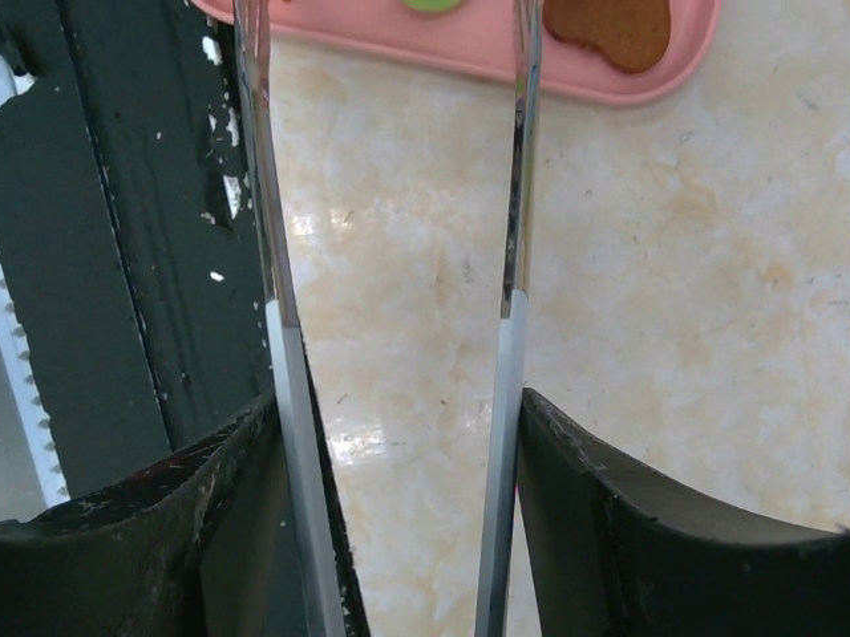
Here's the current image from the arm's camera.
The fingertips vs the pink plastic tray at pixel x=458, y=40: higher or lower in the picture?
lower
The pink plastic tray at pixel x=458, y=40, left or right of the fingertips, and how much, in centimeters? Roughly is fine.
2 cm right
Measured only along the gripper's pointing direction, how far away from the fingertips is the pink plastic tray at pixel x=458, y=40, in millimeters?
~159 mm
